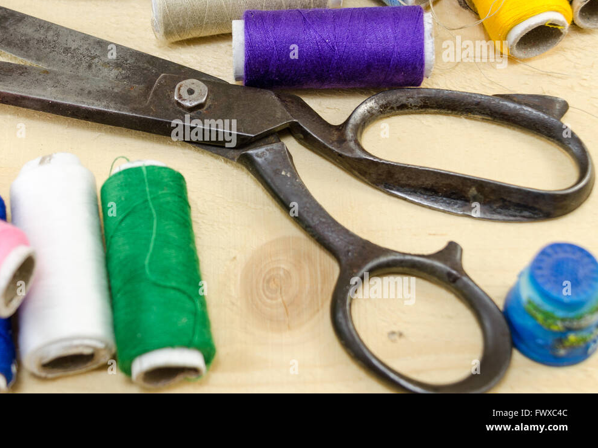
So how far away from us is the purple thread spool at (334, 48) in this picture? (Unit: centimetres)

Approximately 35.9 cm

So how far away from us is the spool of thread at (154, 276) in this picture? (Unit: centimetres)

Approximately 31.2 cm

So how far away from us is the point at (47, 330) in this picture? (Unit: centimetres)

Approximately 30.4 cm

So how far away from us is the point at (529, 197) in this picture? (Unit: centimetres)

Approximately 33.1 cm

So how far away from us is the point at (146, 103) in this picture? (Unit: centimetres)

Approximately 35.2 cm

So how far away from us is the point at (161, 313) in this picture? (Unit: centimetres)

Approximately 30.5 cm

